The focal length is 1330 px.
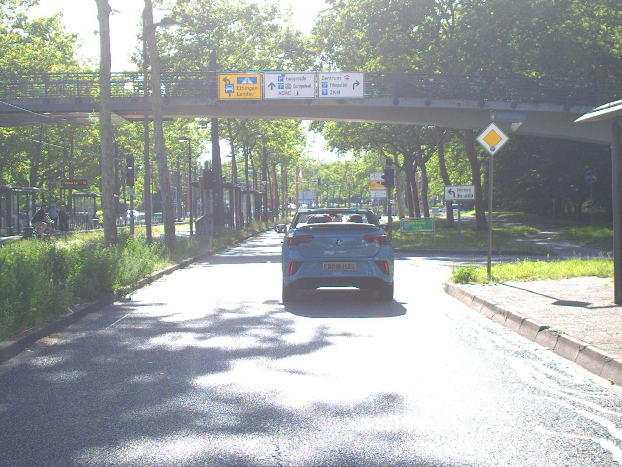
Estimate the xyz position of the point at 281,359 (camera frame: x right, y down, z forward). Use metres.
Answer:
(-0.29, 1.24, 13.23)

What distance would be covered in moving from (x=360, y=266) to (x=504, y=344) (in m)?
5.44

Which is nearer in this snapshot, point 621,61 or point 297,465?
point 297,465

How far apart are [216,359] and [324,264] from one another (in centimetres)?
696

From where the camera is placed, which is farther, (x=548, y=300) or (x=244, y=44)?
(x=244, y=44)

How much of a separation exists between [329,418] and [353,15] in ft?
190

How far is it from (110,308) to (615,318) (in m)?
7.50

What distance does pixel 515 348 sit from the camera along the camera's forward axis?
1438cm

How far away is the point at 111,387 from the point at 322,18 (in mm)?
57065

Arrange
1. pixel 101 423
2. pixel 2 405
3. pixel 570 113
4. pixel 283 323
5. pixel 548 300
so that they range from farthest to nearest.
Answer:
1. pixel 570 113
2. pixel 548 300
3. pixel 283 323
4. pixel 2 405
5. pixel 101 423

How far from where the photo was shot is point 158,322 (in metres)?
17.2

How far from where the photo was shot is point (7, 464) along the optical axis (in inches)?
309

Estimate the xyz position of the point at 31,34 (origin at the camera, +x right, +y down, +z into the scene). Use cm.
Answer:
(-1326, -938, 6289)

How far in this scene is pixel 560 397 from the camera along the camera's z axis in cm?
1073

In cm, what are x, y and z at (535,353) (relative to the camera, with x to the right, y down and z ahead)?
(235, 125, 1400)

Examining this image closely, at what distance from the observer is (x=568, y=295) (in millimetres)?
18983

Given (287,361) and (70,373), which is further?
(287,361)

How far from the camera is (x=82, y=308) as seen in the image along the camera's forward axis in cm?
1751

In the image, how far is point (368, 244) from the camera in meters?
20.0

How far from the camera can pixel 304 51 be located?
60895 millimetres

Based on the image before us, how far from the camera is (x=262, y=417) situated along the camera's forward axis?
9.59m

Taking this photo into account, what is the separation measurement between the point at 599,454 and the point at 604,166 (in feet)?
223

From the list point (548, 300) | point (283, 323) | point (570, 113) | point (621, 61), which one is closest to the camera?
point (283, 323)
